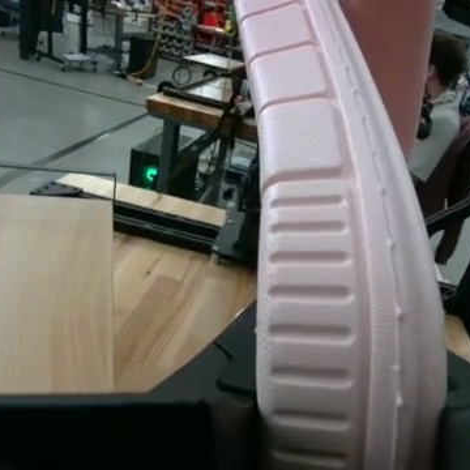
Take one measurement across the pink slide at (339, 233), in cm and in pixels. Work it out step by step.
Physical size ≈ 2.7 cm
Endpoints: (261, 236), (425, 231)
Size in pixels = √((425 − 261)² + (236 − 231)²) = 164 px
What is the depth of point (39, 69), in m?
5.020
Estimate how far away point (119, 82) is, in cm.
531.8
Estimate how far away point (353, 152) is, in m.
0.071
